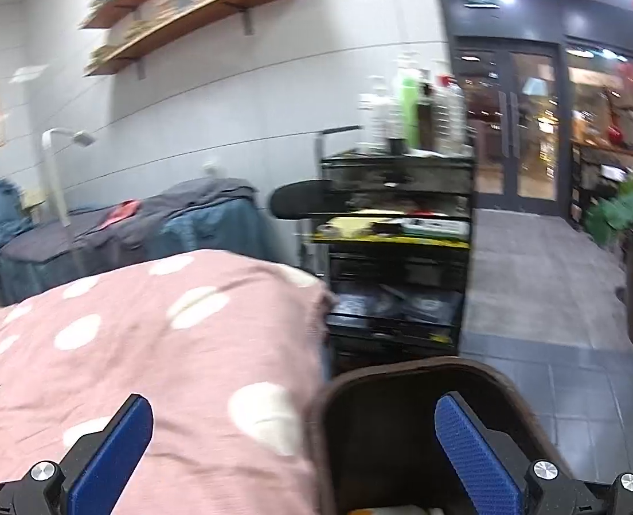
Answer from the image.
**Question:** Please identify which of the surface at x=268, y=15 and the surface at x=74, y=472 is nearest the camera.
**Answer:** the surface at x=74, y=472

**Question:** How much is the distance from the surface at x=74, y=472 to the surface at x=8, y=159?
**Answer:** 3313 mm

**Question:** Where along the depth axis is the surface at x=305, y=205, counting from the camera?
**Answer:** 1176 mm

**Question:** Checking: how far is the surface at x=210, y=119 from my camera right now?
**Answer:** 1445 mm

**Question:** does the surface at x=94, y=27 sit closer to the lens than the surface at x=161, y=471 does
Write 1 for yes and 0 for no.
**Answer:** 0

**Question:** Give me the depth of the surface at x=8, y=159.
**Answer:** 2035 mm

